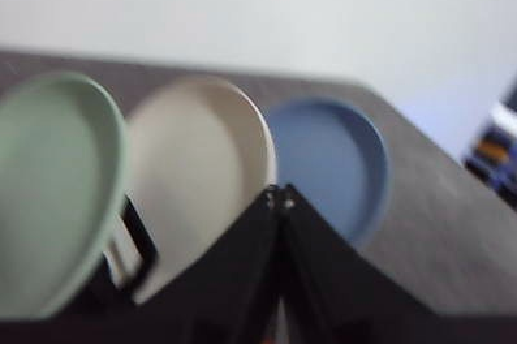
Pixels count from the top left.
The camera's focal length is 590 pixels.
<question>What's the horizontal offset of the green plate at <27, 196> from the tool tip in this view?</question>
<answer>Looks like 195 millimeters left.</answer>
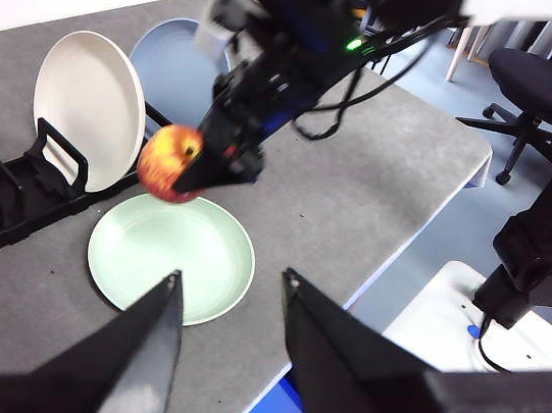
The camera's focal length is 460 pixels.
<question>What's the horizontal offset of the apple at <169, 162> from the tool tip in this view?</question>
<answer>Looks like 59 millimeters left.</answer>
